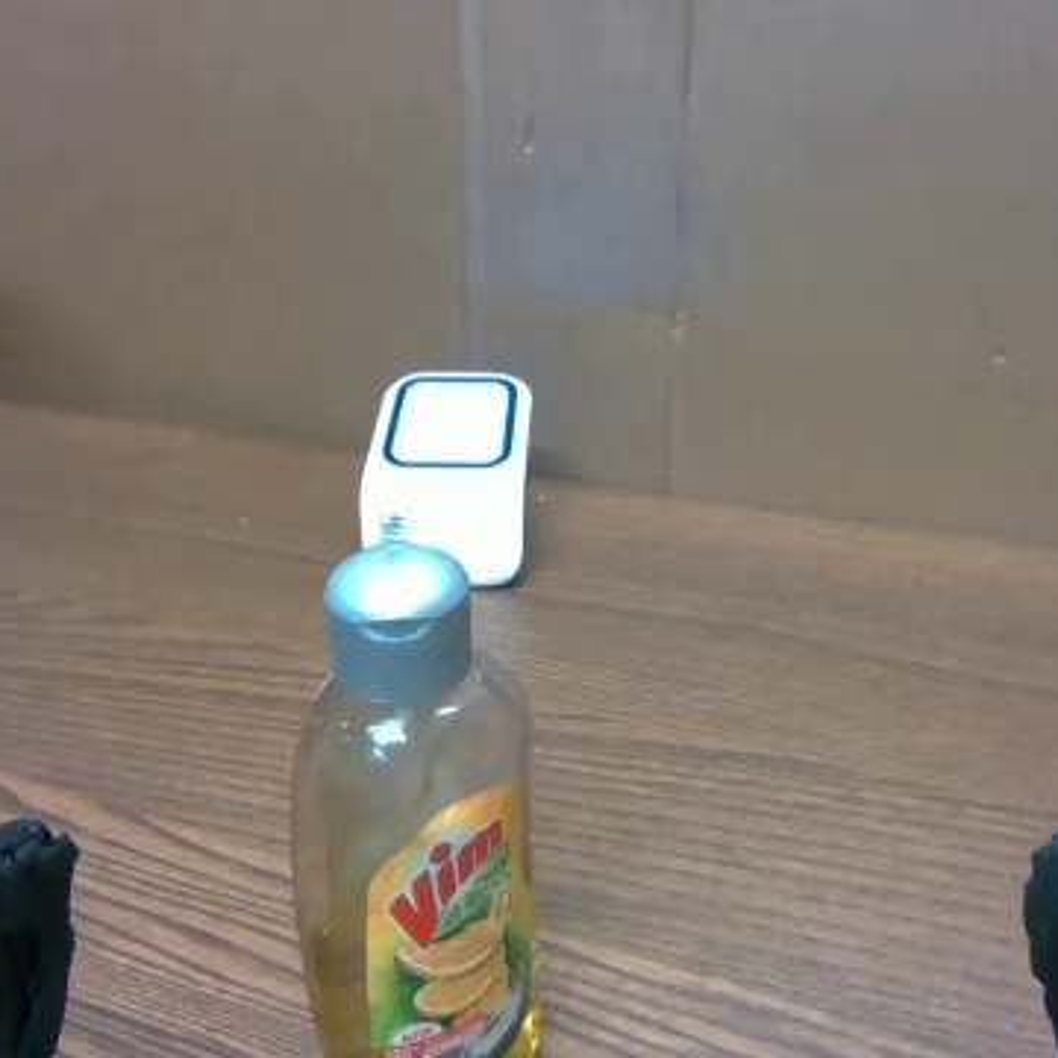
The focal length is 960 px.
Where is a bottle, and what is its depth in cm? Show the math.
Pixel: (415, 877)
Edges: (296, 805), (528, 798)
Size in the image = √((528 − 296)² + (805 − 798)²) = 232 px
Real size ≈ 5.5 cm
Depth = focal length × real size / size in the image = 960 × 5.5 / 232 = 22.8 cm
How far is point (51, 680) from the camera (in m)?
0.449
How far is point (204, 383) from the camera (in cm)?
77.5
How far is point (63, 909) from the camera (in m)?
0.095
